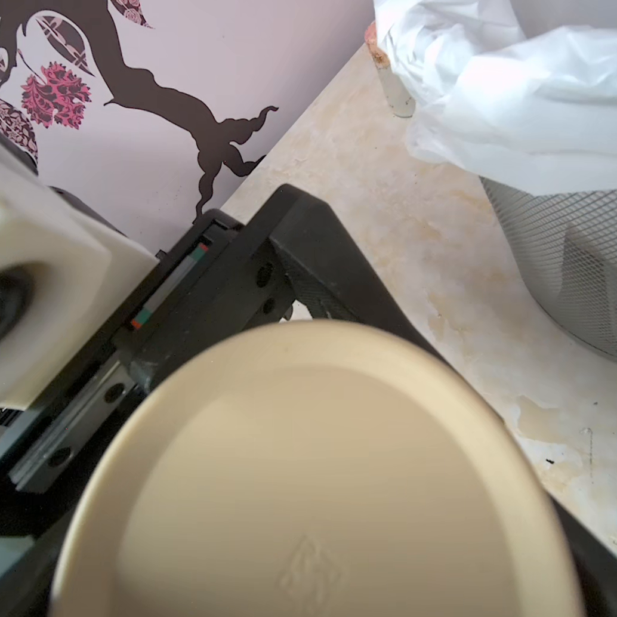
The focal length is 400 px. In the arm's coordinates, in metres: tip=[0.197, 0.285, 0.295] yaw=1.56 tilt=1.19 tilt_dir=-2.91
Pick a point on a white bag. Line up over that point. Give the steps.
White bag: at (602, 55)
Where the gripper would land: (318, 495)
Gap right in the picture ≈ 0.089 m
Gap up in the picture ≈ 0.081 m
Picture right, in the arm's axes = (cos(yaw), sin(yaw)) = (cos(1.56), sin(1.56)) = (0.011, 1.000)
Picture up, in the arm's axes = (-sin(yaw), cos(yaw)) = (-1.000, 0.011)
Move = gap right * picture right + gap up * picture up = 0.089 * (0.011, 1.000) + 0.081 * (-1.000, 0.011) = (-0.080, 0.090) m
Target = tip + move = (0.197, 0.285) + (-0.080, 0.090) = (0.117, 0.375) m
Distance to move = sqrt((-0.080)^2 + 0.090^2) = 0.120 m
Already lined up (within 0.02 m)? 0.120 >= 0.02, so no
